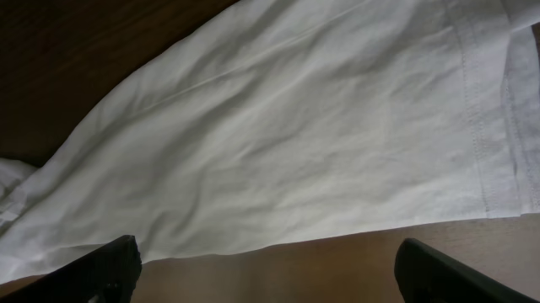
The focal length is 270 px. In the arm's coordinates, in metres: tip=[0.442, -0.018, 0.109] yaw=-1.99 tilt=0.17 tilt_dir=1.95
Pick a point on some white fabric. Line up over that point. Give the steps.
White fabric: at (310, 126)
Going straight down, the gripper lands at: (287, 115)
Offset right in the picture ≈ 0.015 m
Offset up in the picture ≈ -0.007 m
Picture right, in the arm's axes = (cos(yaw), sin(yaw)) = (cos(-1.99), sin(-1.99)) = (-0.407, -0.913)
Picture up, in the arm's axes = (-sin(yaw), cos(yaw)) = (0.913, -0.407)
Move = offset right * picture right + offset up * picture up = 0.015 * (-0.407, -0.913) + (-0.007) * (0.913, -0.407) = (-0.012, -0.011) m
New position = tip + move = (0.442, -0.018) + (-0.012, -0.011) = (0.430, -0.029) m
Distance to move = sqrt((-0.012)^2 + (-0.011)^2) = 0.016 m
Lined up already (within 0.02 m)? 0.016 < 0.02, so yes
